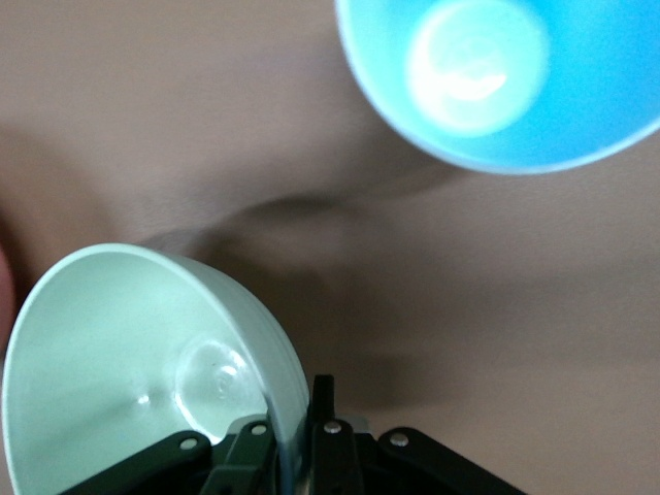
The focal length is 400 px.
Q: Has the surface at 378,48 got more than 4 in of space between it and the camera? Reply YES or NO.
A: YES
Q: Has the surface at 430,59 got more than 11 in of space between it and the camera? Reply YES or NO.
A: NO
Q: Has the surface at 629,347 got more than 10 in of space between it and the camera? Reply YES or NO.
A: NO
Q: Has the surface at 427,154 got more than 4 in of space between it and the camera? Reply YES or NO.
A: YES
Q: Has the surface at 298,130 got more than 4 in of space between it and the camera? Reply YES or NO.
A: YES
Q: Has the surface at 634,448 got more than 4 in of space between it and the camera? Reply YES or NO.
A: YES
